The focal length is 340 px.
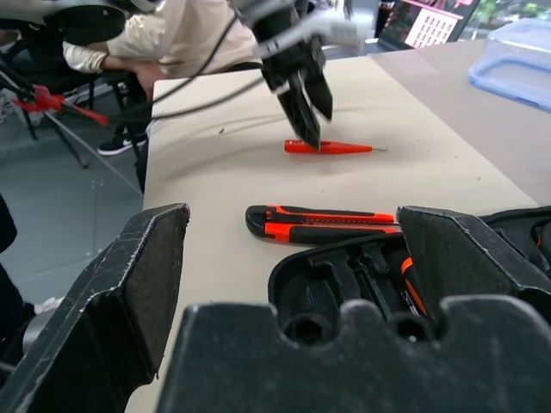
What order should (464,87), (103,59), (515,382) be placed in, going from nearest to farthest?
(515,382)
(464,87)
(103,59)

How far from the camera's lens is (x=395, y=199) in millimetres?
335

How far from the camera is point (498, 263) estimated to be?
0.06 m

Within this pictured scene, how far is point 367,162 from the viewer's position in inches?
15.03

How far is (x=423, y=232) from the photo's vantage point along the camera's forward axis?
0.287ft

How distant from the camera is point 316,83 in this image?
34.8 cm

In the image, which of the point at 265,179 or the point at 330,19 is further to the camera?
the point at 265,179

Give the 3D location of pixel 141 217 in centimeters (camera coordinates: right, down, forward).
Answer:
(-2.9, 0.3, 7.7)

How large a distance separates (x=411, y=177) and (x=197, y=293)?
245mm

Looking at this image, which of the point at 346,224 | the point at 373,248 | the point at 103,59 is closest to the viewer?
the point at 373,248

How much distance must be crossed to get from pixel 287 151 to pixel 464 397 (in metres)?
0.37

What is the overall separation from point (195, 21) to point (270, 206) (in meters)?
0.76

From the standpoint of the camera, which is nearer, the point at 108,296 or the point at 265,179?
the point at 108,296

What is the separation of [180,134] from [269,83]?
0.529 feet

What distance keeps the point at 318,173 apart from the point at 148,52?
770mm

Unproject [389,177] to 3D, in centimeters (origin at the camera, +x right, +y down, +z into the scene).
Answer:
(12.5, -2.9, 35.9)

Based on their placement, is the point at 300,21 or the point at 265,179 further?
the point at 265,179

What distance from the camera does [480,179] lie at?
34.9cm

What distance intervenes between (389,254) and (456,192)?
0.12 meters

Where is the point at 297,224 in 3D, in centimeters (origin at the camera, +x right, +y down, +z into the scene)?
(2.3, 1.8, 30.2)

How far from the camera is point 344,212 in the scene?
0.31 m

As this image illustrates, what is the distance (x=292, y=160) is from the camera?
39.2 centimetres

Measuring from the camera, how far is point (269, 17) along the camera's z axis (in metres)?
0.30
